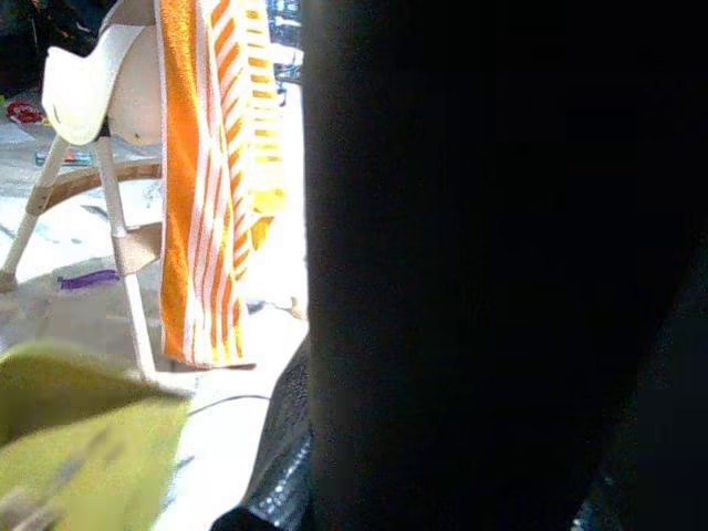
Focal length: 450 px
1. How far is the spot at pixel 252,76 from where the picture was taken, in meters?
0.946 meters
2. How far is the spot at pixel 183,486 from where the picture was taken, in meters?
0.875 meters
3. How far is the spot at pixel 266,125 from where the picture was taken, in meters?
1.043 meters
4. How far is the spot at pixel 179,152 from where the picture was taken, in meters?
0.887 meters
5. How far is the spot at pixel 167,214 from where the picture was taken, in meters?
0.934 meters
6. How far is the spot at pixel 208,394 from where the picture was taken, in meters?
1.085 meters
